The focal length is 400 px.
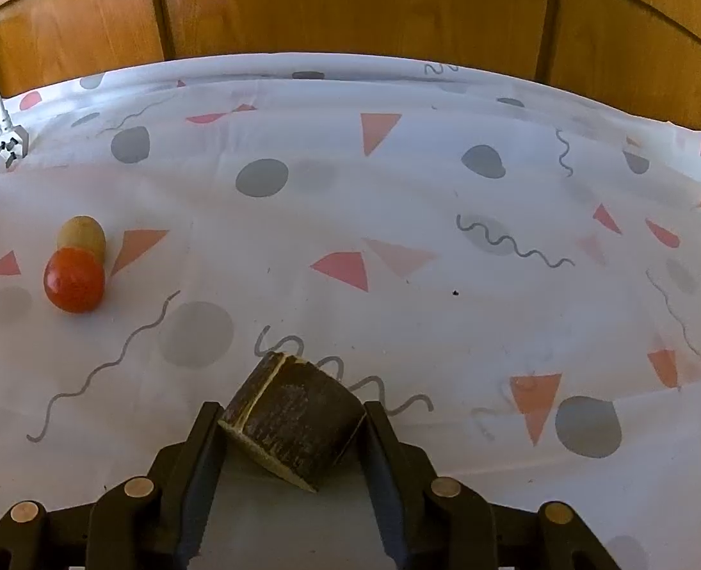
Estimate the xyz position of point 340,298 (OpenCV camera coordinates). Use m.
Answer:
(-0.004, 0.006, 0.158)

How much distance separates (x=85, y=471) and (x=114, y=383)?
0.117 feet

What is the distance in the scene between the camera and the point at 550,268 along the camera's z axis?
0.592 ft

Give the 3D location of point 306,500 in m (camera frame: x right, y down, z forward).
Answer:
(-0.011, 0.062, 0.102)

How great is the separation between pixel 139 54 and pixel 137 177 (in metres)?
0.224

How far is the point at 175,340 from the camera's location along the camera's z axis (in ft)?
0.453

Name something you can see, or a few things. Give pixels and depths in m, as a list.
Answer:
- tan fruit (82, 237): 0.149 m
- red tomato (73, 280): 0.130 m
- patterned tablecloth (427, 219): 0.197 m

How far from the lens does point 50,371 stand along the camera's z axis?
11.8 centimetres

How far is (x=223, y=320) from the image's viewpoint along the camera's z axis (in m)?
0.147

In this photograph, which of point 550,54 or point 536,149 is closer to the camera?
point 536,149

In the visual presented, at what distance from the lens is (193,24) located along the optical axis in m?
0.305

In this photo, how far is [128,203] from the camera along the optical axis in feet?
0.637

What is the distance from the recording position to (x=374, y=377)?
0.441 feet

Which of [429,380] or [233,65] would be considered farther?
[233,65]

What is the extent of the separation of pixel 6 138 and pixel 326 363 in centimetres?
34.7

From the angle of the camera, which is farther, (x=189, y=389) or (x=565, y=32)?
(x=565, y=32)

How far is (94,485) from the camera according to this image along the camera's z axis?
0.093 m

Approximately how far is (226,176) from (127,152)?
0.266 ft
